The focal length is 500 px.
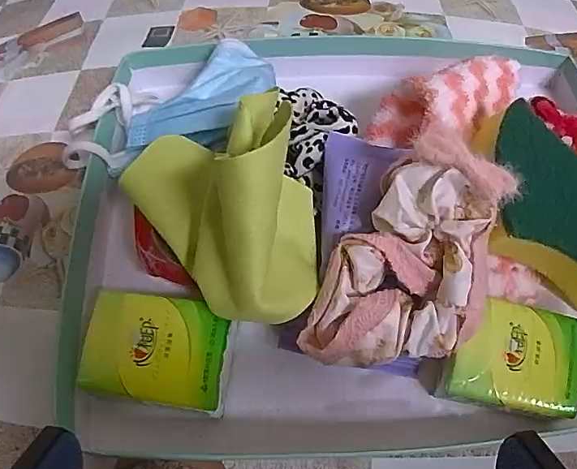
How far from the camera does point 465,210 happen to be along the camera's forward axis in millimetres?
183

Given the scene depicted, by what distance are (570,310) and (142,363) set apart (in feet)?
0.68

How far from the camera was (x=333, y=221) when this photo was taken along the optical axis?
0.21 m

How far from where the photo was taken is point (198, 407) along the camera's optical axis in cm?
18.9

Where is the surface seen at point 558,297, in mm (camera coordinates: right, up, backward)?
(138, -29, -226)

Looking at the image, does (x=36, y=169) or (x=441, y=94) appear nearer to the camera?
(x=441, y=94)

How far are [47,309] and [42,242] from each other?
42 mm

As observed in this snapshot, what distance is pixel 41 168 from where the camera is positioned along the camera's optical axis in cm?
28.7

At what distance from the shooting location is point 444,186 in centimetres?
18.2

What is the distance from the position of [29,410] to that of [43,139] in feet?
0.58

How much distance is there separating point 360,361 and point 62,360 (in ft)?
0.42

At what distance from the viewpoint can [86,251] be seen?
0.759 feet

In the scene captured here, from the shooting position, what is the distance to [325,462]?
0.647 ft

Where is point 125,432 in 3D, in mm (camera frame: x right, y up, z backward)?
(-74, -88, -203)

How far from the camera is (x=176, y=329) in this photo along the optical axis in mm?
202

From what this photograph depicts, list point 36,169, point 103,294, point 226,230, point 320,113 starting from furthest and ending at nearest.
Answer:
point 36,169, point 320,113, point 103,294, point 226,230

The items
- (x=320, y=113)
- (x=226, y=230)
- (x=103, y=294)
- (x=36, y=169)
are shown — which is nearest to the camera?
(x=226, y=230)

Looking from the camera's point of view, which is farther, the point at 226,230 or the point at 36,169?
the point at 36,169

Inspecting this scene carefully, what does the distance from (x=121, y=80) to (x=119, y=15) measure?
12.4 centimetres

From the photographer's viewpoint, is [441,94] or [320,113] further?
[320,113]

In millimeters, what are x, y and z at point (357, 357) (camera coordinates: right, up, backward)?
(27, -47, -186)

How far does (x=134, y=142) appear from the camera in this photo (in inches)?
9.80

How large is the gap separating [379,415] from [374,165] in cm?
11.0
